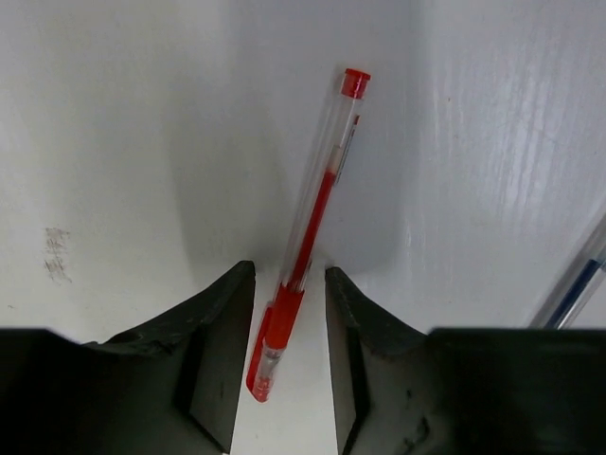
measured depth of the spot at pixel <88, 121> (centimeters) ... 13.0
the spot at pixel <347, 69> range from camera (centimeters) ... 11.6
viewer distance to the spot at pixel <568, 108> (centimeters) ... 11.9
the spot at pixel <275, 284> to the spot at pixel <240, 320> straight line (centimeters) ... 4.1
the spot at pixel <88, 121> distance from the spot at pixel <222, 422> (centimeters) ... 10.9
